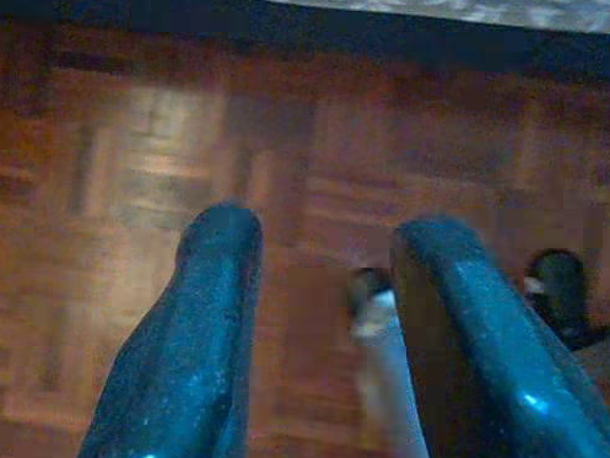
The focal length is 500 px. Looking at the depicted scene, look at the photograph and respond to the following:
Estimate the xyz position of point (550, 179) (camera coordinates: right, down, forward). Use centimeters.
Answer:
(33.0, -6.6, 66.4)

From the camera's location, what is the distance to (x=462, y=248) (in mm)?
82

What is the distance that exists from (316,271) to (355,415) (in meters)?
0.206

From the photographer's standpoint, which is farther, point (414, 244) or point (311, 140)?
point (311, 140)

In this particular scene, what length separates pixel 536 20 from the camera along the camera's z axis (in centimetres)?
46.5

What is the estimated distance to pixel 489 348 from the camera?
6.2cm

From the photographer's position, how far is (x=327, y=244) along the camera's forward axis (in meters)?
0.681

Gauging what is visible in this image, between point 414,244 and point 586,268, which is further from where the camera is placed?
point 586,268

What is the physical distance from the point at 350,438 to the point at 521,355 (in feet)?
2.265

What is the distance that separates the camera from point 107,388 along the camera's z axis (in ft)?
0.203

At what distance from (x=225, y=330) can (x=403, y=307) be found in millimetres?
48

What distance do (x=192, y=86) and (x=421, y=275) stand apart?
0.642 metres

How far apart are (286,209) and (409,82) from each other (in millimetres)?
238

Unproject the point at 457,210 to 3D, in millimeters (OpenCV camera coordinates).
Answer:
(206, -25, 672)

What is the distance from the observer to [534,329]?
0.066 meters

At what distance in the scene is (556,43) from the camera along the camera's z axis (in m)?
0.593

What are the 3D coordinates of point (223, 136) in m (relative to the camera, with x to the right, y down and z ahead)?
(-0.113, -0.128, 0.677)

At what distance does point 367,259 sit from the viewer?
67.7 cm

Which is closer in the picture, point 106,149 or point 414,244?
point 414,244

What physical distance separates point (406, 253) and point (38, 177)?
2.356 feet

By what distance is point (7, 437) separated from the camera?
2.368 feet
